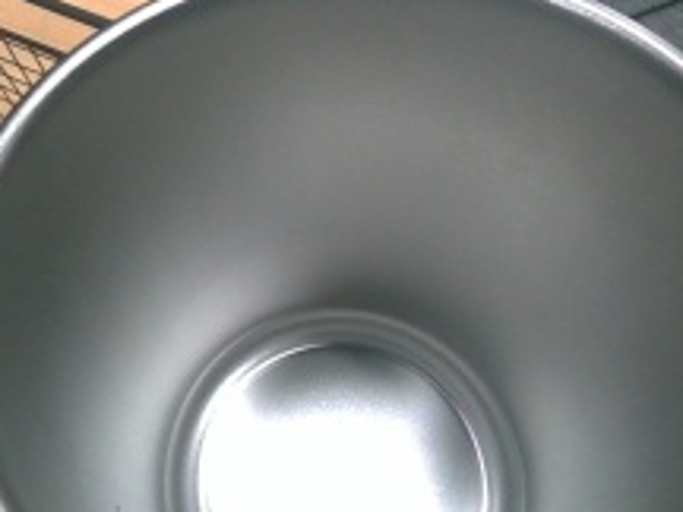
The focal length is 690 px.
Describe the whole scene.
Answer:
The camera looks down into a round, silver-grey metal container that fills most of the view. Its inside looks empty, and the round base reflects bright light. Small bits of an orange-tan surface with dark lines and mesh show at the top left, and a dark area shows at the top right.
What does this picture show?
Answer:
It shows a close-up view into an empty, shiny metal container with a round base.
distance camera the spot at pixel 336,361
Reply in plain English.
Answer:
About 121 mm from the camera.
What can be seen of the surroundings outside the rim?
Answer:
Orange-tan surface with dark lines and mesh
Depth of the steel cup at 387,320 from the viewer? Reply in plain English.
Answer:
It's roughly 119 mm from the lens.
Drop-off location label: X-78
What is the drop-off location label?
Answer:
The drop-off location label is X-78.
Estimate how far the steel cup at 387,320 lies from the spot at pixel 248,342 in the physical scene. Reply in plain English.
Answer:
roughly 24 mm
